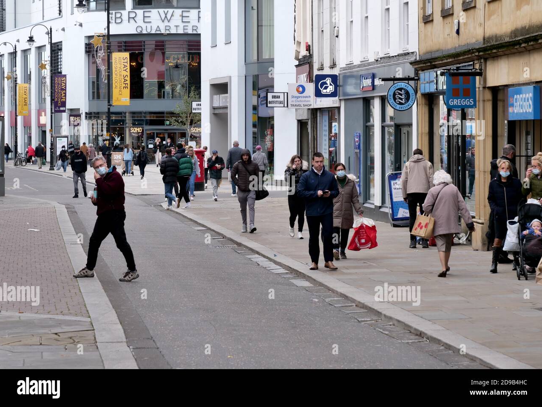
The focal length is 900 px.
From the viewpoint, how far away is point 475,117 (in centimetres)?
1742

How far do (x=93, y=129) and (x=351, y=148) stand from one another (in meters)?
46.9

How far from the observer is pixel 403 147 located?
2195cm

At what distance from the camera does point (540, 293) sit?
451 inches

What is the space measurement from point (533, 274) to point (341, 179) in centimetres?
381

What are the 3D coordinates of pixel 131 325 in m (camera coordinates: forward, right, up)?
(9.64, -1.50, -1.30)

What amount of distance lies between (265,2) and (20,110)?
40.0 metres

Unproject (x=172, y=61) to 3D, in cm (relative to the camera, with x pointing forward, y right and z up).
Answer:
(6776, -743, 1071)

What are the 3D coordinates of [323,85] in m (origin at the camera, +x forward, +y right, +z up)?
(26.42, 1.55, 3.45)

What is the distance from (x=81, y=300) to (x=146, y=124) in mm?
57779

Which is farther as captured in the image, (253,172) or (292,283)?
(253,172)

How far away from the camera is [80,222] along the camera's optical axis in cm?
2252

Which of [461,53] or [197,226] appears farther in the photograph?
[197,226]

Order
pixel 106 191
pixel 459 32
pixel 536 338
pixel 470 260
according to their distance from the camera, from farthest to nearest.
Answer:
pixel 459 32, pixel 470 260, pixel 106 191, pixel 536 338

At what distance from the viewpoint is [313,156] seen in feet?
45.9

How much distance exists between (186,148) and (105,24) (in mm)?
43595

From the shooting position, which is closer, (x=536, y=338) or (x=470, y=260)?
(x=536, y=338)

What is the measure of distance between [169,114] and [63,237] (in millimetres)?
50433

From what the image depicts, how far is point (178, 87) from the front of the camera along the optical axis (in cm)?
6801

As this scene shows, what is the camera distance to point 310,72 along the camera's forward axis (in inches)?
1180

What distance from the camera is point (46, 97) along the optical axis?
79.0 metres

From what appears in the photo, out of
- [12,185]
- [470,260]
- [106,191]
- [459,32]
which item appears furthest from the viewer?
[12,185]
